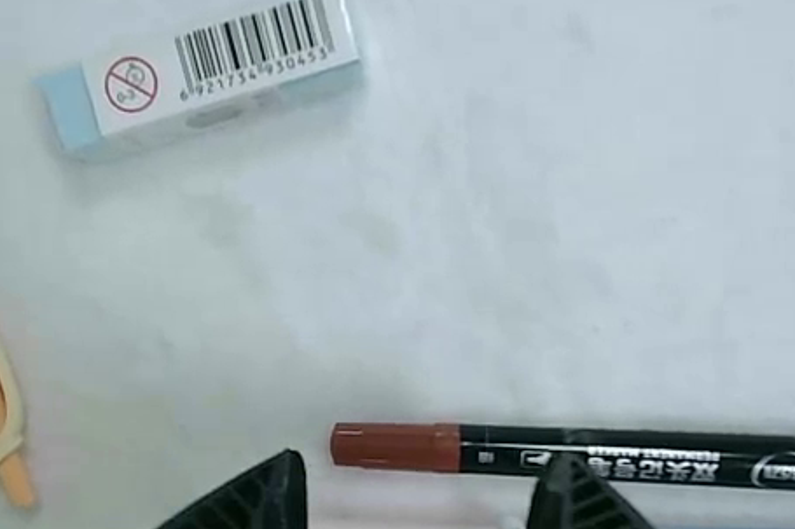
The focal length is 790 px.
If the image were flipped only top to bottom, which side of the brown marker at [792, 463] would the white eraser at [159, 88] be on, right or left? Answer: left
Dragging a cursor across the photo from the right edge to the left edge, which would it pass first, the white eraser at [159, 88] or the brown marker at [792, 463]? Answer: the brown marker
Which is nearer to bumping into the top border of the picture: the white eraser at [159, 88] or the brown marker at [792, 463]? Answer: the white eraser
